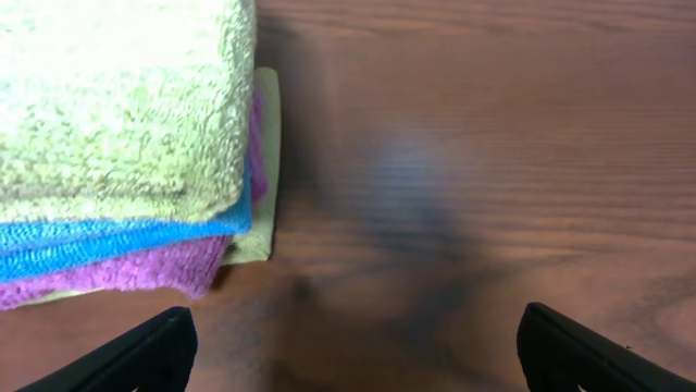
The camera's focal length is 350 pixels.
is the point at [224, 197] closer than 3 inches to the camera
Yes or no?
no
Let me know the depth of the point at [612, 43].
about 10.5 inches
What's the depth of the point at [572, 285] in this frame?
about 7.0 inches
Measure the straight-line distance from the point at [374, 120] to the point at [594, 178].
about 5.4 inches
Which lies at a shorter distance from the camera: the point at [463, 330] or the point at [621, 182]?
the point at [463, 330]
